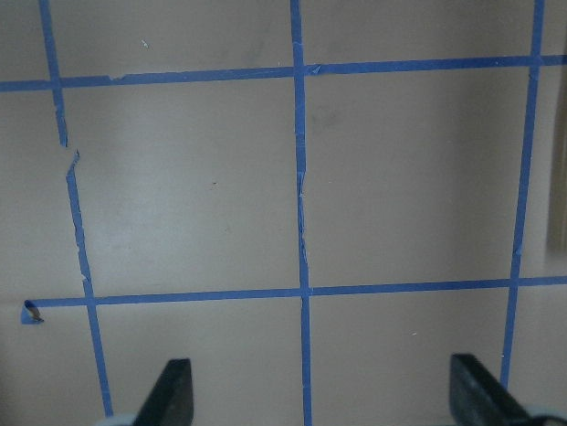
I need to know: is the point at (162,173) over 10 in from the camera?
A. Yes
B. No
A
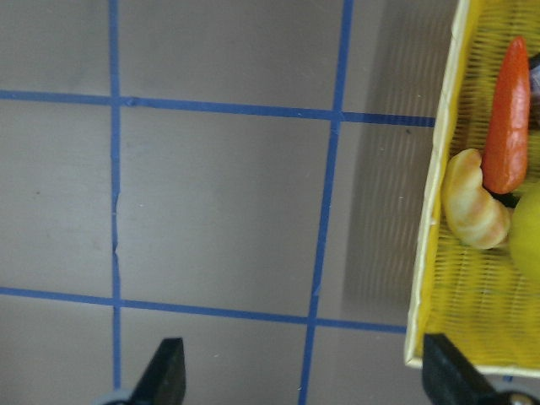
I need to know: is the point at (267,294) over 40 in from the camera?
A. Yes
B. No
B
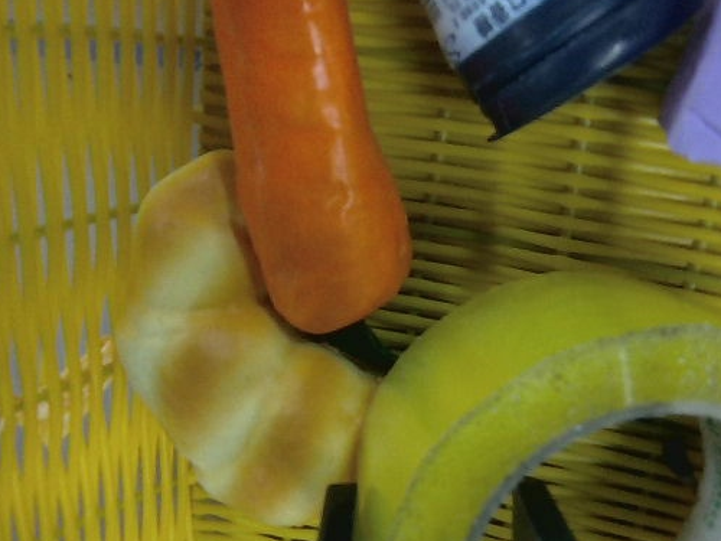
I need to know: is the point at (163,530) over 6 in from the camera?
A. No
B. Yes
B
